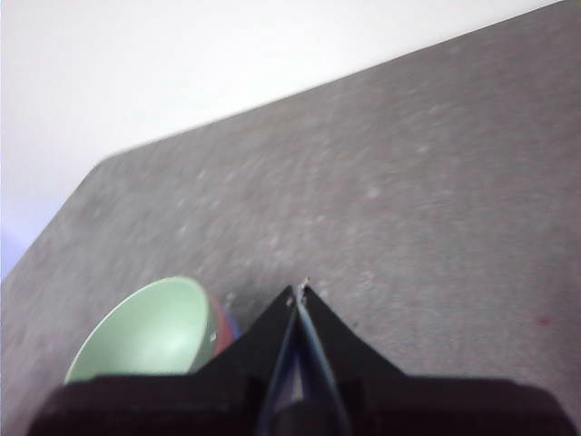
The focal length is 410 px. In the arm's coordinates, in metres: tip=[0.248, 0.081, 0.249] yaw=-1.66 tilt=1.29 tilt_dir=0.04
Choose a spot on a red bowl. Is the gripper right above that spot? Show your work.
Red bowl: pixel (219, 324)
Where the gripper would land: below the picture
Gap right in the picture ≈ -0.130 m
Gap up in the picture ≈ 0.119 m
Picture right, in the arm's axes = (cos(yaw), sin(yaw)) = (cos(-1.66), sin(-1.66)) = (-0.089, -0.996)
Picture up, in the arm's axes = (-sin(yaw), cos(yaw)) = (0.996, -0.089)
Move = gap right * picture right + gap up * picture up = -0.130 * (-0.089, -0.996) + 0.119 * (0.996, -0.089) = (0.130, 0.119) m
New position = tip + move = (0.248, 0.081) + (0.130, 0.119) = (0.378, 0.200) m
Length of the move = sqrt(0.130^2 + 0.119^2) = 0.176 m
Lined up (within 0.02 m)? 0.176 >= 0.02, so no
